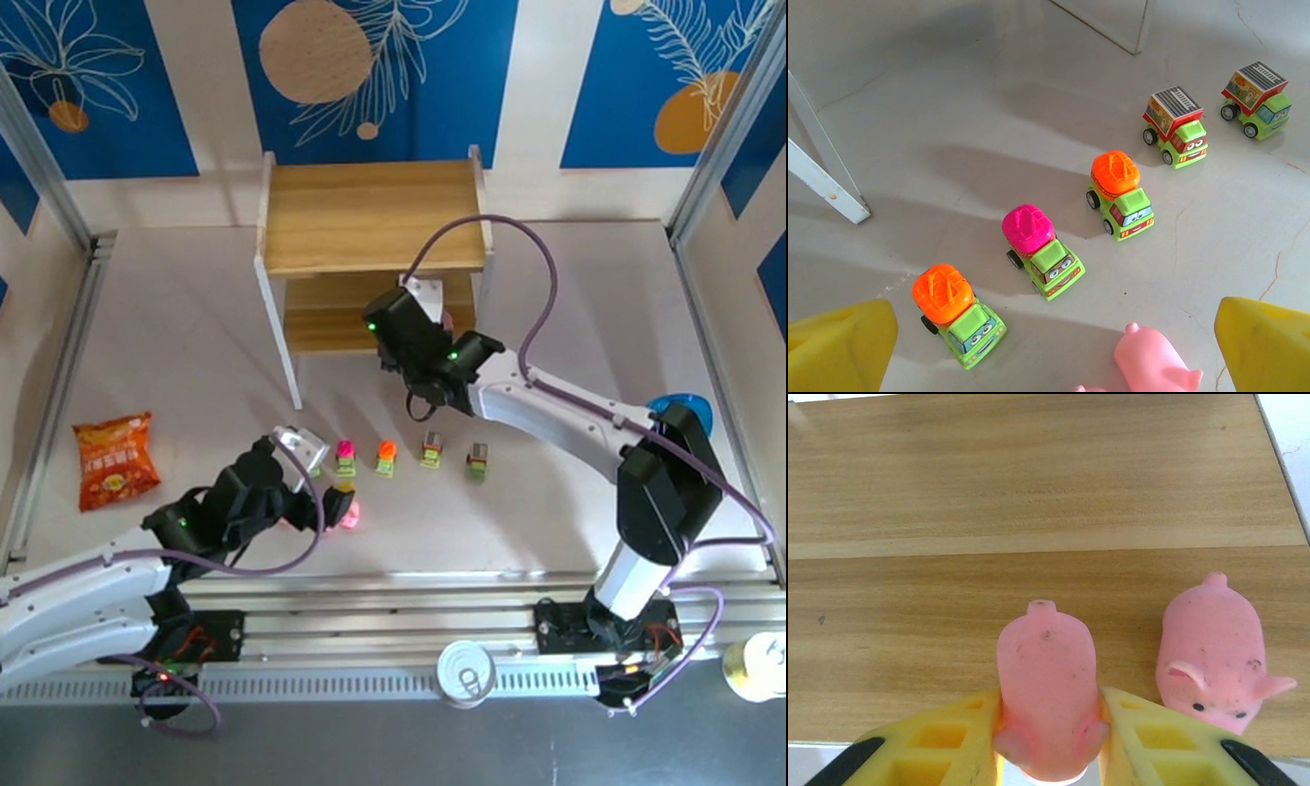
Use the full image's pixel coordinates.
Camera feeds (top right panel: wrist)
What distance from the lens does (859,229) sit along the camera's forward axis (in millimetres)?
220

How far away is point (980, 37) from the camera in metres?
0.333

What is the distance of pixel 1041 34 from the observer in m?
0.333

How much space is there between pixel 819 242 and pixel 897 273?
0.209 feet

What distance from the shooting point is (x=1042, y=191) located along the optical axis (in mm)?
233

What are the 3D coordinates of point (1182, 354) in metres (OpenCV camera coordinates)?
(0.073, 0.088, 0.176)

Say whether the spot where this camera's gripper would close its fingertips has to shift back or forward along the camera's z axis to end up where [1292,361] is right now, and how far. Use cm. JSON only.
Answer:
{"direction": "back", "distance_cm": 2.8}

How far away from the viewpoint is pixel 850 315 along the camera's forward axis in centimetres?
8.0

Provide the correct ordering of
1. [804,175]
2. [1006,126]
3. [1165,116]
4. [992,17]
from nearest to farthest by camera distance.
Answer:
[804,175] → [1165,116] → [1006,126] → [992,17]

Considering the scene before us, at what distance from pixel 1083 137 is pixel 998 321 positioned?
0.501ft

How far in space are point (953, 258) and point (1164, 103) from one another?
0.179 metres

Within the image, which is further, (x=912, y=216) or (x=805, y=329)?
(x=912, y=216)

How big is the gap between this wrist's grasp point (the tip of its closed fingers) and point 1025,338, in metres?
0.100

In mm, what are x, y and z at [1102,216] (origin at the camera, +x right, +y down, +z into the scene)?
(35, 14, 215)

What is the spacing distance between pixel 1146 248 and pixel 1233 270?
0.179 ft

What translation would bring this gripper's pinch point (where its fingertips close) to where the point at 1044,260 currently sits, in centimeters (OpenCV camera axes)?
(-0.4, 0.0, 8.1)

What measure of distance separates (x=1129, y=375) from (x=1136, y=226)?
84mm

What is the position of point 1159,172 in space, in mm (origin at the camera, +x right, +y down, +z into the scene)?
(82, -18, 239)

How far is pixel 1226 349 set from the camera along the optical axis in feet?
0.291

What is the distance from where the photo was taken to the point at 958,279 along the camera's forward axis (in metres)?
0.165

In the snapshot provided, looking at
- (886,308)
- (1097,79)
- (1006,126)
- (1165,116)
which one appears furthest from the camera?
(1097,79)

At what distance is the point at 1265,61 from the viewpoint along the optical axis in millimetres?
303

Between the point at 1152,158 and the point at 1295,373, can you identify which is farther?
the point at 1152,158

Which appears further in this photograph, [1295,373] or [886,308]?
[886,308]

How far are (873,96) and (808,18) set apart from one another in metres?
0.171

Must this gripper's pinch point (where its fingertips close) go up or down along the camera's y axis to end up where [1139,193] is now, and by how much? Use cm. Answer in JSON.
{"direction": "up", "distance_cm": 3.6}

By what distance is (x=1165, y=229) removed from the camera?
0.705 feet
